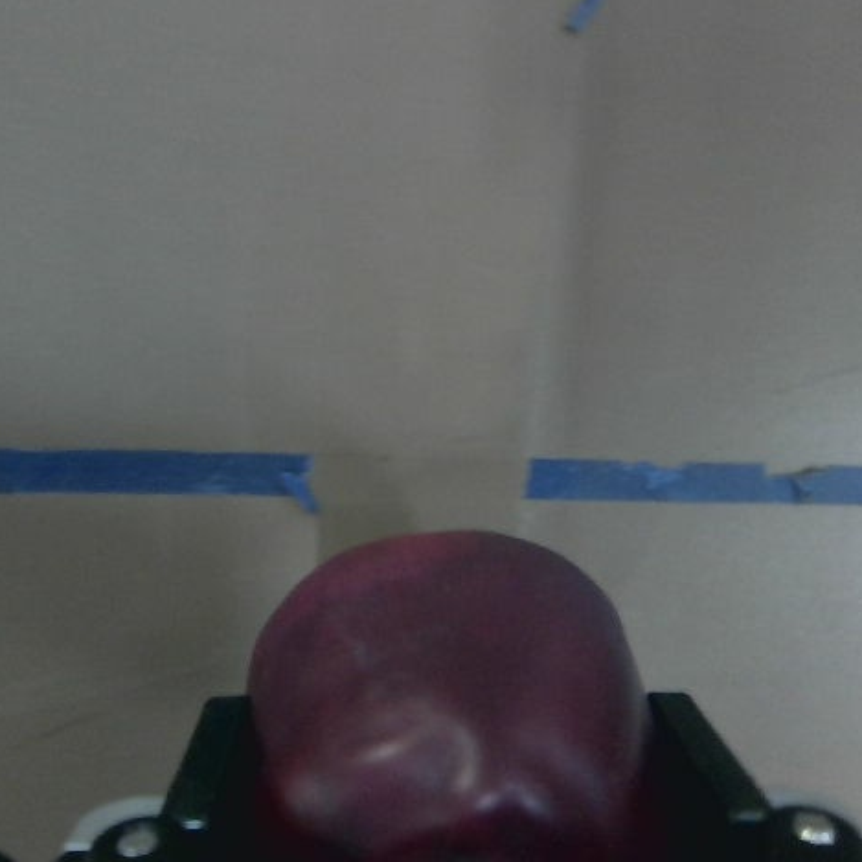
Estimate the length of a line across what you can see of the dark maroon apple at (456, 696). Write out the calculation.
Actual size ≈ 7.0 cm
Edge pixels: (252, 696), (642, 696)
Size in pixels = 642 - 252 = 390 px
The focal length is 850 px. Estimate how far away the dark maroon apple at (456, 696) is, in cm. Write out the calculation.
Depth = focal length * actual size / size in pixels = 850 * 7.0 / 390 = 15.3 cm
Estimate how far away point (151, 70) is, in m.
0.166
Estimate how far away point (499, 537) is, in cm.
17.1
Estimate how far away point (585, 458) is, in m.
0.191
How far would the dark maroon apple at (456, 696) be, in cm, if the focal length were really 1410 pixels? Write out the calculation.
Depth = focal length * actual size / size in pixels = 1410 * 7.0 / 390 = 25.3 cm
